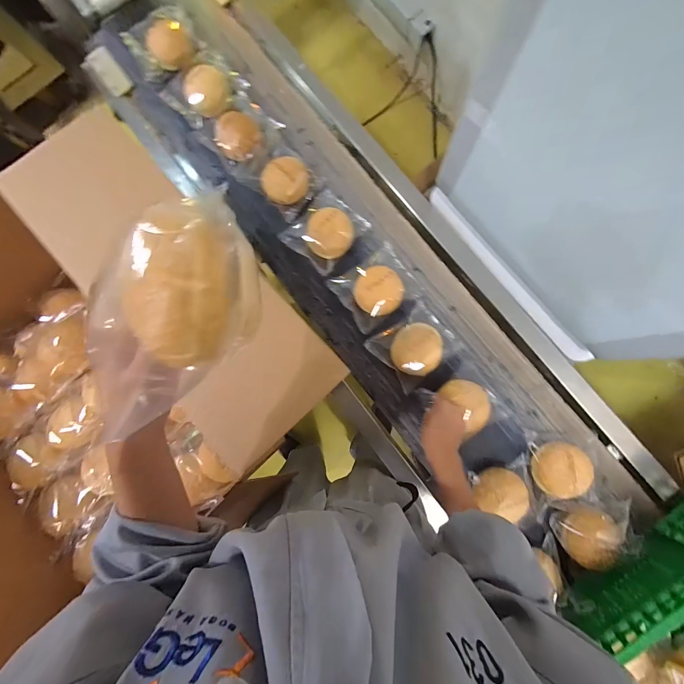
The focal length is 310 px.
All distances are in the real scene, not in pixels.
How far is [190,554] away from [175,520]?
45 millimetres

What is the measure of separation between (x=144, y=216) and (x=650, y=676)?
1263 millimetres

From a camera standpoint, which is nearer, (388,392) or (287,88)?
(388,392)

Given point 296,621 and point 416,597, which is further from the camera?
point 416,597

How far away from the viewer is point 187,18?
28.13 inches

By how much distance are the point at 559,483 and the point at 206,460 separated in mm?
626

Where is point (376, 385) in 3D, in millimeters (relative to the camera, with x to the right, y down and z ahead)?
(71, 90, 649)

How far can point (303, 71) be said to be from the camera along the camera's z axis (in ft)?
2.394

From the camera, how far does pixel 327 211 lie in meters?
0.628

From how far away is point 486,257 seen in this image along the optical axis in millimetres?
825

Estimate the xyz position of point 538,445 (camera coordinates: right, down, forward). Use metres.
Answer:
(0.376, 0.197, 0.599)

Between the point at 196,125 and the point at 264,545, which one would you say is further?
the point at 196,125

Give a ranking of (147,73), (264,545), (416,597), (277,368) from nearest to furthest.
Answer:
(416,597) < (264,545) < (277,368) < (147,73)

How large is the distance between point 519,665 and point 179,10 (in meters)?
1.207

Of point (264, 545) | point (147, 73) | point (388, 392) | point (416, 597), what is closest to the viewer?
point (416, 597)

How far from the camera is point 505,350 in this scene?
635 millimetres

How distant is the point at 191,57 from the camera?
2.314ft

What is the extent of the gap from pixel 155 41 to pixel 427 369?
36.96 inches

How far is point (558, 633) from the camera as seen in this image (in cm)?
25.3

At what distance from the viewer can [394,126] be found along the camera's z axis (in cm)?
152.7

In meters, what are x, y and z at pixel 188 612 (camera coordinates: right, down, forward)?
(-0.098, 0.173, 0.201)

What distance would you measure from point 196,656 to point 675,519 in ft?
2.670

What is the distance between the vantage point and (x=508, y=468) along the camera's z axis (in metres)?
0.587
